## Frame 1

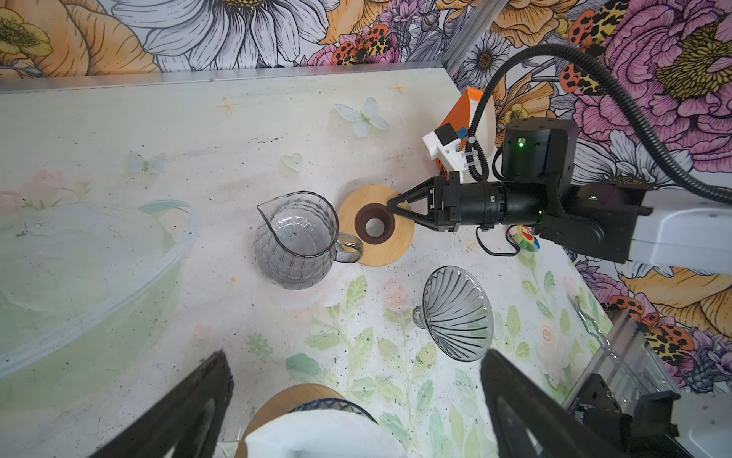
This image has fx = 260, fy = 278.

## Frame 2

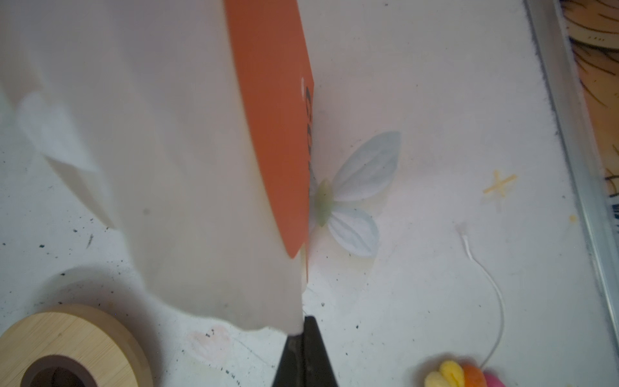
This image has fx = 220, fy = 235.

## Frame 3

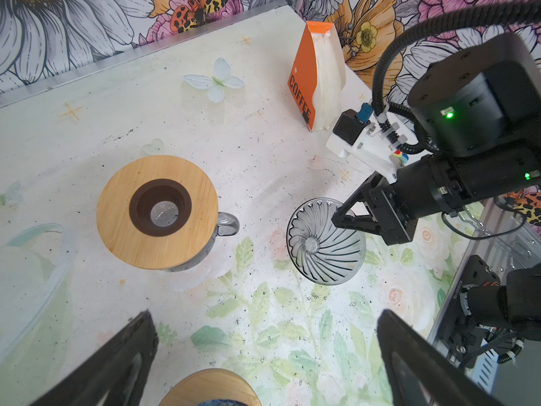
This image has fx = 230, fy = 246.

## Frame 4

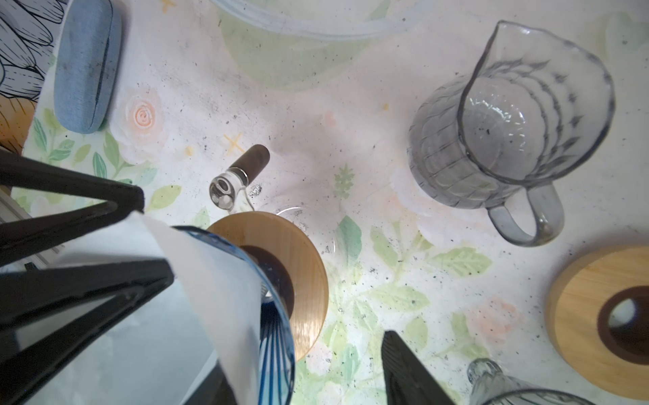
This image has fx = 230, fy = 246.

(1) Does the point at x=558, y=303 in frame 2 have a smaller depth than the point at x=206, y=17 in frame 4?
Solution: yes
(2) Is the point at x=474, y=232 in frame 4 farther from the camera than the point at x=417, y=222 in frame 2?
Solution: yes
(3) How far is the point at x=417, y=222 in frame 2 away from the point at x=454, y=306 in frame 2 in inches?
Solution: 2.5
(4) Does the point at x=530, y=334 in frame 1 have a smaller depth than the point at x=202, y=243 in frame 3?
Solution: no
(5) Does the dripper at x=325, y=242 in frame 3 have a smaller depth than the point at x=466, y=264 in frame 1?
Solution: yes
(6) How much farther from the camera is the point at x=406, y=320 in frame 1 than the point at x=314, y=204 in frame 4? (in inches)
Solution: 5.1
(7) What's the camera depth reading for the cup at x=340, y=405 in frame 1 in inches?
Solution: 5.9
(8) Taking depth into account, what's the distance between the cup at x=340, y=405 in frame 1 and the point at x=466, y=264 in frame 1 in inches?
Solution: 15.3
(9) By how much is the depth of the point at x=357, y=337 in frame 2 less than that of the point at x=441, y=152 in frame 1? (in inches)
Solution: 8.5
